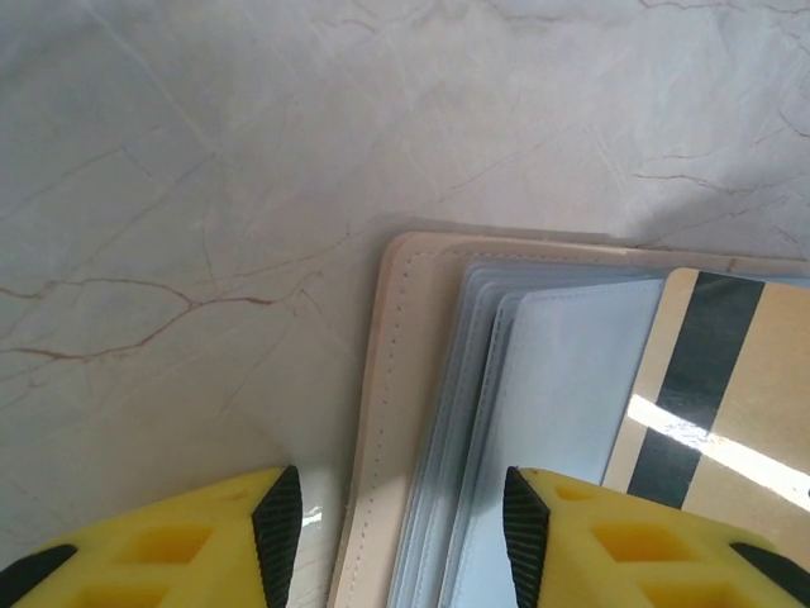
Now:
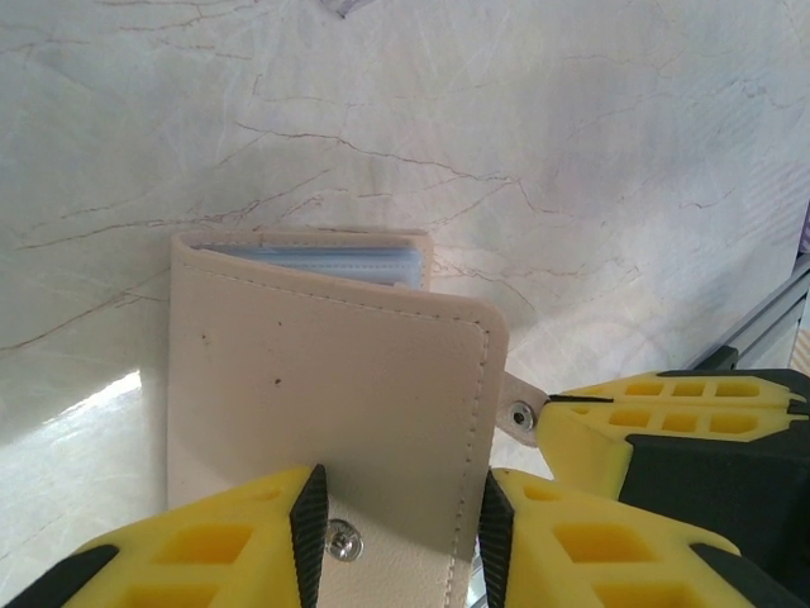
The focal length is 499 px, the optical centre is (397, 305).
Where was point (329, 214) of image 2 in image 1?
[785, 215]
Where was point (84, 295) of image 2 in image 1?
[642, 230]
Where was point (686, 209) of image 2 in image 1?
out of view
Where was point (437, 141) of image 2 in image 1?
out of view
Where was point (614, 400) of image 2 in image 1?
out of view
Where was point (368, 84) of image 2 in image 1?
out of view
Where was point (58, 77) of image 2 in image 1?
[717, 36]
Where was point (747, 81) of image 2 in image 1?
out of view
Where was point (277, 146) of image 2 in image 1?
[788, 140]
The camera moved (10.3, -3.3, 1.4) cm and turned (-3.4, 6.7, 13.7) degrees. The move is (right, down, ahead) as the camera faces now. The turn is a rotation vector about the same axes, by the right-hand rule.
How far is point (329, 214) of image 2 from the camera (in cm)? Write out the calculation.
Same point in image 1: (785, 215)
Lens distortion: small
Corrected for the turn = (785, 215) rotated by (3.4, -6.7, -13.7) degrees = (672, 114)
Shift in x = 672 - 329 = 343 px
Pixels from centre = 672 - 397 = 275 px
Depth = (focal length * move right - pixels from centre * move ahead) / shift = (499 * 10.3 - 275 * 1.4) / 343 = (5139.7 - 385) / 343 = 4754.7 / 343 = 13.9 cm
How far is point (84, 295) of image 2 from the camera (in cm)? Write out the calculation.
Same point in image 1: (642, 230)
Lens distortion: small
Corrected for the turn = (642, 230) rotated by (3.4, -6.7, -13.7) degrees = (550, 156)
Shift in x = 550 - 84 = 466 px
Pixels from centre = 550 - 397 = 153 px
Depth = (focal length * move right - pixels from centre * move ahead) / shift = (499 * 10.3 - 153 * 1.4) / 466 = (5139.7 - 214.2) / 466 = 4925.5 / 466 = 10.6 cm
